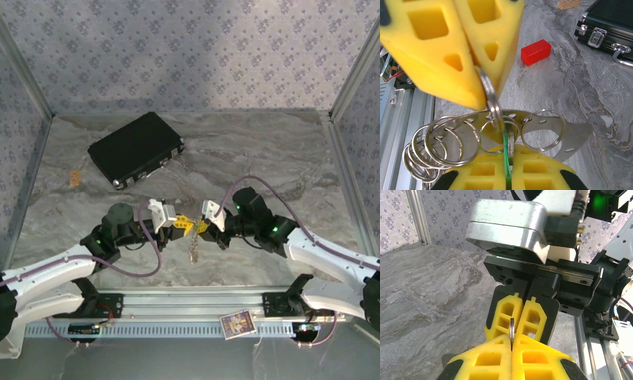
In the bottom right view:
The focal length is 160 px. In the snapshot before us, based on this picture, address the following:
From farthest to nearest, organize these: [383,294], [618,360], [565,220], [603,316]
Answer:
[383,294]
[603,316]
[618,360]
[565,220]

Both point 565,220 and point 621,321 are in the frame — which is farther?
point 621,321

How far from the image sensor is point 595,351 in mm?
314

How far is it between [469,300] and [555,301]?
0.33 meters

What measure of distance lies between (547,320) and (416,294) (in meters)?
0.42

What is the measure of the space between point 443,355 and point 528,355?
0.27 metres

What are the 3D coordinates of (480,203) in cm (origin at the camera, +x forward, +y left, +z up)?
(8.2, 1.5, 4.4)

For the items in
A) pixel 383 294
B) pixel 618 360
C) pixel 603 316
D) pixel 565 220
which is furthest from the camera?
pixel 383 294

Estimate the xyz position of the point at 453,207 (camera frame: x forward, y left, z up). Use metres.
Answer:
(0.686, 0.244, 0.346)

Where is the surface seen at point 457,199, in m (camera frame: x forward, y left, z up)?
(0.661, 0.218, 0.369)

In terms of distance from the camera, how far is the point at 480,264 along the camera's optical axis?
590 mm

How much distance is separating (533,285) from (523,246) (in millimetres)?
55

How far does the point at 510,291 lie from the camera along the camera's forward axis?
5.16 inches

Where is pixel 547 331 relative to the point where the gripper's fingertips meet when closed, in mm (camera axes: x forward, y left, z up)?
(21, -28, 1)

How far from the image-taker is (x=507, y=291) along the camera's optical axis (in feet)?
0.43

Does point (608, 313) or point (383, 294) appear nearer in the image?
point (608, 313)

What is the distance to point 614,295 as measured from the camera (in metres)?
0.33

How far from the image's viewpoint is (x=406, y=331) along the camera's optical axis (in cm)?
32.5

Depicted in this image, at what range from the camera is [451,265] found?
56.7cm

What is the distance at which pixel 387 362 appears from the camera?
27.1cm

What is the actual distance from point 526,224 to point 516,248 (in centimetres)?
1.3

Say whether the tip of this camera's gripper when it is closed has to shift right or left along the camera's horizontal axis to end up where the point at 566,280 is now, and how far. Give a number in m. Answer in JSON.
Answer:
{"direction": "right", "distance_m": 0.049}

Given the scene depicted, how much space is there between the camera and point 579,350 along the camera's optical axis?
0.31 meters

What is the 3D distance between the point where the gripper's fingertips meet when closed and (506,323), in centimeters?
3.9

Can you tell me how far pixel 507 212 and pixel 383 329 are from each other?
0.39 meters

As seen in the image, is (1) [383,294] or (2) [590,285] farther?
(1) [383,294]

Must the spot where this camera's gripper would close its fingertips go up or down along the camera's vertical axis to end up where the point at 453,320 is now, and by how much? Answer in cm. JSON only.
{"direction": "down", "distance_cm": 4.6}
